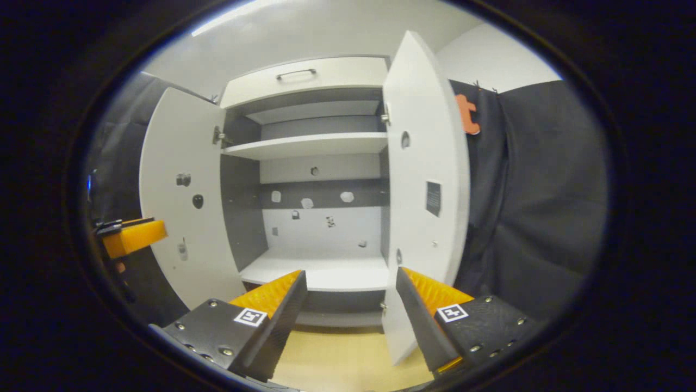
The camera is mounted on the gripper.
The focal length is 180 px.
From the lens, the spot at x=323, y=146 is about 407mm away.
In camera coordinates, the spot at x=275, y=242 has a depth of 608mm.
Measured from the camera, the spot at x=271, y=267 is 492mm away.
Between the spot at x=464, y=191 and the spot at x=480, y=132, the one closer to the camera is the spot at x=464, y=191.
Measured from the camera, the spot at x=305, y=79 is 311mm away.
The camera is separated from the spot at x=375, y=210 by 589mm.
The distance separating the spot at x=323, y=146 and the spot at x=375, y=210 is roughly 306mm.
